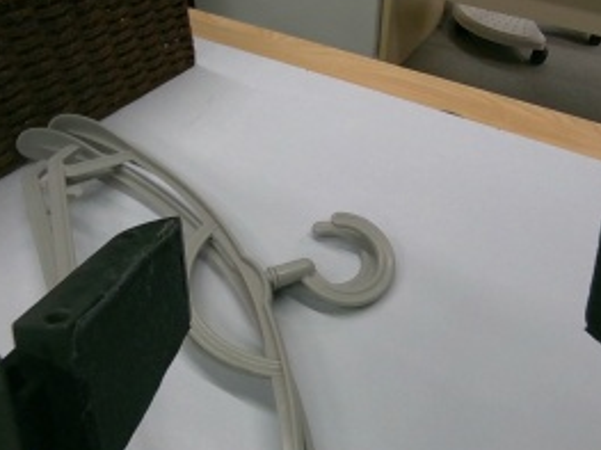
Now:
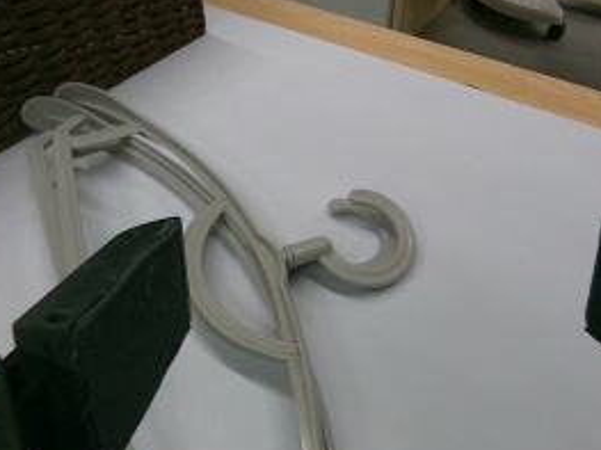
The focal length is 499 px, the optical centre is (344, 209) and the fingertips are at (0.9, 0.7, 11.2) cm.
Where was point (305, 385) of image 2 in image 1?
[288, 399]
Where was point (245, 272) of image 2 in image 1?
[231, 293]
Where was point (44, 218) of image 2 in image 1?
[38, 244]
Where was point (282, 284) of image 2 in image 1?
[266, 304]
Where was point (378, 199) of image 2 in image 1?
[359, 222]
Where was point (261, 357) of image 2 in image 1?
[246, 373]
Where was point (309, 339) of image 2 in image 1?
[292, 356]
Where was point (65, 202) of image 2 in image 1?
[58, 228]
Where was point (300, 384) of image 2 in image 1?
[283, 399]
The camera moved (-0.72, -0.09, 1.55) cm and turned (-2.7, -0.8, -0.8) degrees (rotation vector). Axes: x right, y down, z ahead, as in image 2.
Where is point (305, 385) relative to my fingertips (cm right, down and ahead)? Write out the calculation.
Same point in image 1: (288, 399)
Lens distortion: small
Without the rotation = (288, 399) rotated by (2.7, 0.8, 0.8) degrees = (293, 372)
Shift in y = 372 − 385 = -13 px
Pixels from centre = 372 − 209 = 163 px
Depth = (focal length × move down − pixels from centre × move ahead) ÷ shift = (499 × (-0.09) − 163 × 1.55) ÷ (-13) = (-44.91 − 252.65) ÷ (-13) = -297.56 ÷ (-13) = 22.9 cm
Right of the camera = (x − centre x) × depth ÷ focal length = (305 − 344) × 22.9 ÷ 499 = -1.8 cm
Down from the camera = (y − centre y) × depth ÷ focal length = (385 − 209) × 22.9 ÷ 499 = 8.1 cm
From the fingertips = (right, down, depth) − fingertips = (-1.8, 8.1, 22.9) − (0.9, 0.7, 11.2) = (-2.7, 7.4, 11.7) cm
If I closed now, would that point be between the fingertips? no
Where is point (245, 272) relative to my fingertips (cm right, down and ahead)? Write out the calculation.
Same point in image 1: (231, 293)
Lens distortion: small
Without the rotation = (231, 293) rotated by (2.7, 0.8, 0.8) degrees = (238, 267)
Shift in x = 238 − 245 = -7 px, too small to triangulate
Depth by eye ≈ 29.0 cm
Right of the camera = (x − centre x) × depth ÷ focal length = (245 − 344) × 29.0 ÷ 499 = -5.8 cm
Down from the camera = (y − centre y) × depth ÷ focal length = (272 − 209) × 29.0 ÷ 499 = 3.7 cm
From the fingertips = (right, down, depth) − fingertips = (-5.8, 3.7, 29.0) − (0.9, 0.7, 11.2) = (-6.7, 3.0, 17.8) cm
If I closed now, would that point be between the fingertips? no
